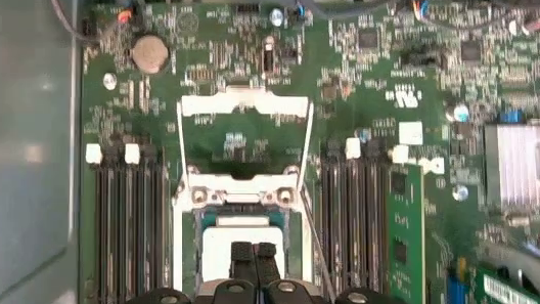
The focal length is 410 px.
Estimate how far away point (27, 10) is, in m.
0.176
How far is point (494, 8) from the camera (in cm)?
22.8
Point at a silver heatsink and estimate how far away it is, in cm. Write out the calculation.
Location: (521, 150)
Endpoints: (521, 125), (521, 207)
Span in pixels = 207 - 125 = 82 px
Real span ≈ 4.3 cm
Depth = focal length × real span / span in pixels = 410 × 4.3 / 82 = 21.5 cm
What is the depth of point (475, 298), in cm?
19.9
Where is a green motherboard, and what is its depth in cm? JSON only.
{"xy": [420, 125], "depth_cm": 22.5}
